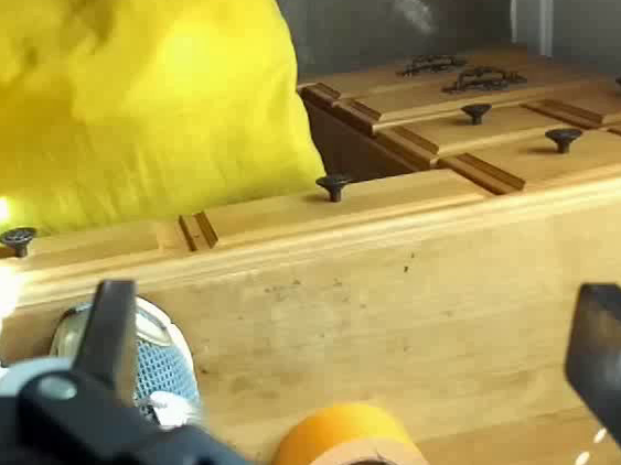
Does the spot at (329, 12) lie beyond 300 centimeters of the camera?
No
How far is the spot at (222, 34) located from the spot at (306, 409) (centimetres)?
Approximately 35.6 centimeters
Estimate the real-world distance between the spot at (576, 4) and the spot at (463, 316). I need it in centimetres.
Approximately 77.5 centimeters
